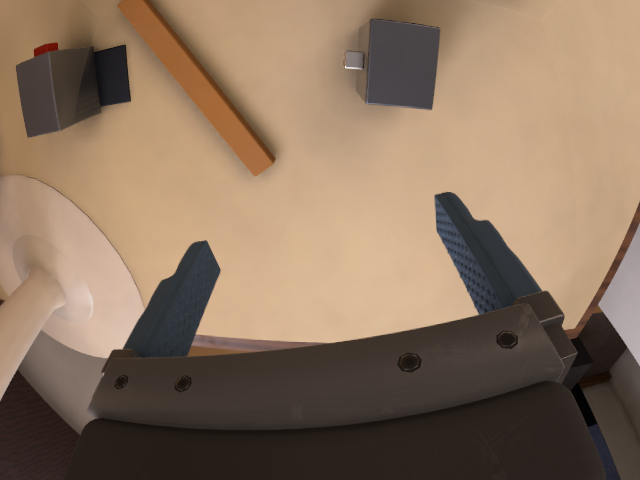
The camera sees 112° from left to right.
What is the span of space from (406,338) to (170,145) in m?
0.366

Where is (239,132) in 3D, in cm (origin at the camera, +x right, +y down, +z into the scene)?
(-8.4, -11.3, 32.4)

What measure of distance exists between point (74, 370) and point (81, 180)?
3.268ft

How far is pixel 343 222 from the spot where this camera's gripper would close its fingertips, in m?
0.247

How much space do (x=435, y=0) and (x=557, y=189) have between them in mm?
292

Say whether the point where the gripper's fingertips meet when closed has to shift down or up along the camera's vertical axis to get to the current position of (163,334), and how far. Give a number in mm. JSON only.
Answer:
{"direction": "down", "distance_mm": 37}

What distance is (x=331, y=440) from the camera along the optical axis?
4.8 cm

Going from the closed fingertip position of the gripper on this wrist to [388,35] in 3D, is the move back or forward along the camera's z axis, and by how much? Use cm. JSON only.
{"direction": "forward", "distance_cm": 5.5}

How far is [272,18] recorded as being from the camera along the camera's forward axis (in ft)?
0.895

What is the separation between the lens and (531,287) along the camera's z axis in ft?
0.264

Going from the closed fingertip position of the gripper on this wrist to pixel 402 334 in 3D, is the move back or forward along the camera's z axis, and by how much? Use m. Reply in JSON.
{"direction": "back", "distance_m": 0.089}

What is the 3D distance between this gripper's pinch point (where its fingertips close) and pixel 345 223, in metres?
0.248

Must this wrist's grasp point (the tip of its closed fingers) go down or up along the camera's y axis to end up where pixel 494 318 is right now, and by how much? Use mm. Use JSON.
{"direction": "down", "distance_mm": 19}

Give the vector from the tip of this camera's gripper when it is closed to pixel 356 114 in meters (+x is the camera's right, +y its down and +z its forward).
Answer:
(0.039, -0.130, 0.173)

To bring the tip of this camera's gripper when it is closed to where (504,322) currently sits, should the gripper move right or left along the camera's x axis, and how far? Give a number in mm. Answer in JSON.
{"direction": "right", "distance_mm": 39}

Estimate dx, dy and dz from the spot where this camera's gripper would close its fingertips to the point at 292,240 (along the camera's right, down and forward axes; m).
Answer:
(-0.035, 0.003, 0.260)

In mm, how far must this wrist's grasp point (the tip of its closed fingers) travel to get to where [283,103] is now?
223

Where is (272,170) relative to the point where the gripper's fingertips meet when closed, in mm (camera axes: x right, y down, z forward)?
(-54, -77, 209)

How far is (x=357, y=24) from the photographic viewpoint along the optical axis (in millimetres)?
276

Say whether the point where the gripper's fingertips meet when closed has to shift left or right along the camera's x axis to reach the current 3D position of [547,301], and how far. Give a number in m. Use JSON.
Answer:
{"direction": "right", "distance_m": 0.062}
